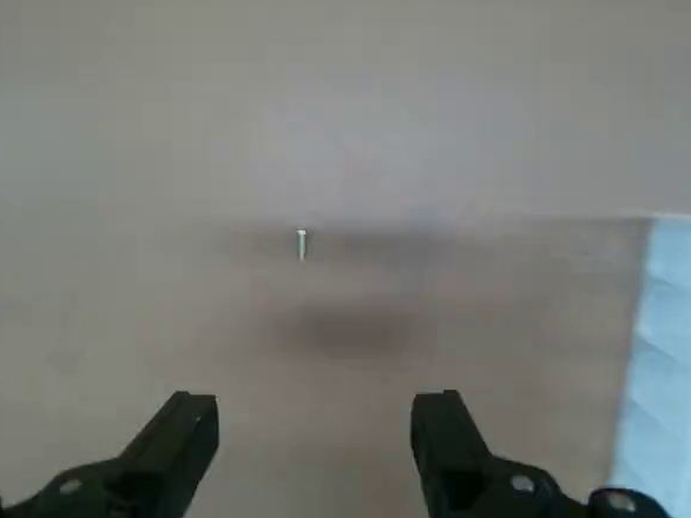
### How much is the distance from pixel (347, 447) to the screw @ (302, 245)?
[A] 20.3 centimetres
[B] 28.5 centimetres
[A] 20.3 centimetres

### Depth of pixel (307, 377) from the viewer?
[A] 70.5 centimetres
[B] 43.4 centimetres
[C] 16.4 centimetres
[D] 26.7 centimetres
[B] 43.4 centimetres

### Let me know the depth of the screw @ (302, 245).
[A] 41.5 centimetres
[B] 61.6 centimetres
[A] 41.5 centimetres

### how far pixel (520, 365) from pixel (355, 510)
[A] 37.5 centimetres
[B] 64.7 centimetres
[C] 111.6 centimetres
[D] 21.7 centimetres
[D] 21.7 centimetres

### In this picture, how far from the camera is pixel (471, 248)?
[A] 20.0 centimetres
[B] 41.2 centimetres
[B] 41.2 centimetres

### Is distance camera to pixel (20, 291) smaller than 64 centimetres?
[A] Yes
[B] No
[A] Yes

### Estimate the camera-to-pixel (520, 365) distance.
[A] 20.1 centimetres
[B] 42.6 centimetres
[B] 42.6 centimetres

